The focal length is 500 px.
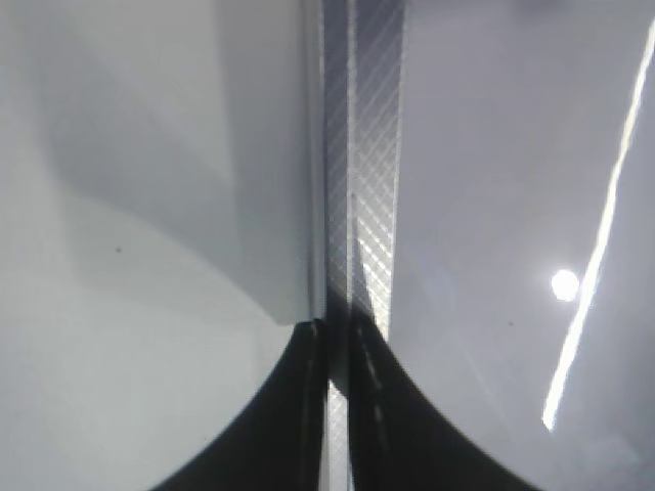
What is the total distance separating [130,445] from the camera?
17.3 centimetres

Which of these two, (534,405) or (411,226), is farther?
(534,405)

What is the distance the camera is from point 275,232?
14.5 cm

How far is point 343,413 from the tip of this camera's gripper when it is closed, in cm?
1.3

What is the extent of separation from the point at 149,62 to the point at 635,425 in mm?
255

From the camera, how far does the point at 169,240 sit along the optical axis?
13.9 cm

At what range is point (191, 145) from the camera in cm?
12.8

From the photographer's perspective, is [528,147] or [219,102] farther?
[528,147]

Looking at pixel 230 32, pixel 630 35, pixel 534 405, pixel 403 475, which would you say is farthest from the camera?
pixel 534 405

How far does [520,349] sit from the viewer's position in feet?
0.633

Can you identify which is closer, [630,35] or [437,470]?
[437,470]

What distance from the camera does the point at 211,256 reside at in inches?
5.70

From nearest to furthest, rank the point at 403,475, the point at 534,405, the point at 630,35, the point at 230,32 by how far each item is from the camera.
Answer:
the point at 403,475
the point at 230,32
the point at 630,35
the point at 534,405

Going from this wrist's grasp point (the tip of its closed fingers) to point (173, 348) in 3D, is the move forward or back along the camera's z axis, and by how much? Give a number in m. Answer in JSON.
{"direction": "forward", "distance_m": 0.038}

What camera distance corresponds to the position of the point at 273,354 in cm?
16.8

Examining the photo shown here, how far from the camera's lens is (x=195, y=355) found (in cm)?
16.1

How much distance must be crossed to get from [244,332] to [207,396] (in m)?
0.029

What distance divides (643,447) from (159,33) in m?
0.275

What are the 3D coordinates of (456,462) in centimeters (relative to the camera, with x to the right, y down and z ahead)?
(1.7, 3.1, 6.7)

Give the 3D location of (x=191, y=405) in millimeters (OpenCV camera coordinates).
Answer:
(-46, 60, 171)

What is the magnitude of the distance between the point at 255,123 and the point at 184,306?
60mm

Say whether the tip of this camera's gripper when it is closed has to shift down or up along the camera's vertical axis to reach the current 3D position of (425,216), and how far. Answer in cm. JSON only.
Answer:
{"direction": "up", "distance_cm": 3.9}

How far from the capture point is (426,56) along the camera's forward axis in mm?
131

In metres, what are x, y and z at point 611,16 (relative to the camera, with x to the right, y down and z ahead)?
(0.078, -0.058, 0.139)

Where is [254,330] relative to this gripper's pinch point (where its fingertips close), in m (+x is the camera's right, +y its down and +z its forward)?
(-0.026, -0.003, 0.042)

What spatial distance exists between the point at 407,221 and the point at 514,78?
5.0cm

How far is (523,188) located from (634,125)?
0.038 metres
